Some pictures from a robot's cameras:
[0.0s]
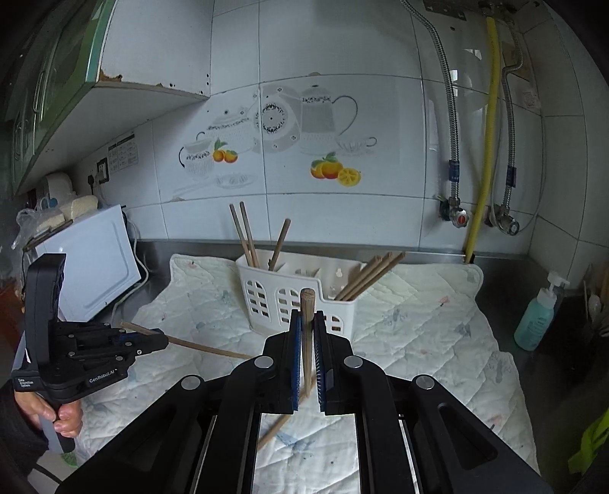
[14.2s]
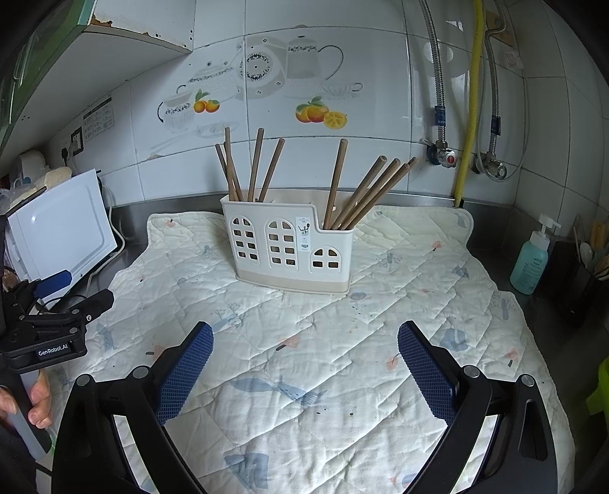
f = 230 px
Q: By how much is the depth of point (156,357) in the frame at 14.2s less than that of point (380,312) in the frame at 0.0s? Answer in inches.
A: 8 inches
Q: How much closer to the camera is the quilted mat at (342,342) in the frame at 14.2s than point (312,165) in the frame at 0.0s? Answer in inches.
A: 7 inches
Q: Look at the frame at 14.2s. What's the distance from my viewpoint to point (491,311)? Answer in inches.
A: around 11 inches
